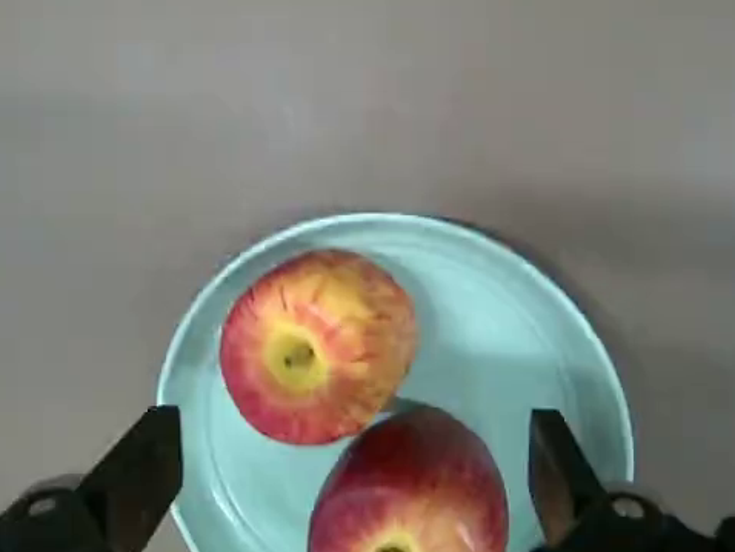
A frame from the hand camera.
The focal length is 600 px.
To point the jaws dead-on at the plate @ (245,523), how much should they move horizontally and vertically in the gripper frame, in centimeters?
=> 6.0 cm to the left; 10.1 cm down
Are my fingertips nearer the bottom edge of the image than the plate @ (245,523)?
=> no
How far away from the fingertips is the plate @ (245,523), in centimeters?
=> 15.6 cm
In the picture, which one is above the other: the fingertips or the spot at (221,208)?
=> the spot at (221,208)
